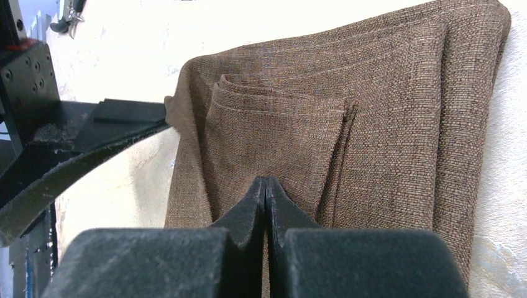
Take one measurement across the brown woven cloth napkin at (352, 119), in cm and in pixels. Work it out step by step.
Actual size ≈ 16.9 cm
Edges: (176, 90), (483, 141)
Size in pixels = √((483 − 176)² + (141 − 90)²) = 311 px
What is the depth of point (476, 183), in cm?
9.9
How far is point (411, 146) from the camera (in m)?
0.110
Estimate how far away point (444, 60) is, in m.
0.110
